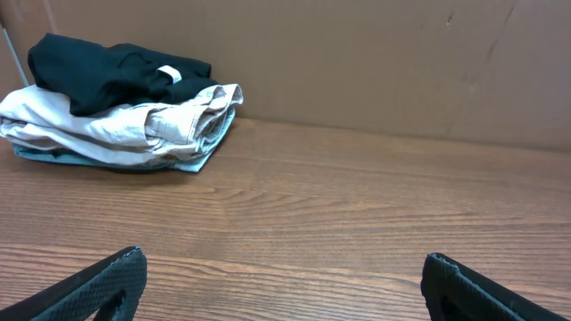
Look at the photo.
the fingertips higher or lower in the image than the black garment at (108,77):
lower
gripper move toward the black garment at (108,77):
left: 21.2 cm, up: 1.2 cm, forward: 28.0 cm
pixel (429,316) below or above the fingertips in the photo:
below
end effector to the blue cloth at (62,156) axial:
28.0 cm
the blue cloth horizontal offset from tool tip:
left: 30.3 cm
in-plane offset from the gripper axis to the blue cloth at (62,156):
left: 30.3 cm, down: 9.3 cm
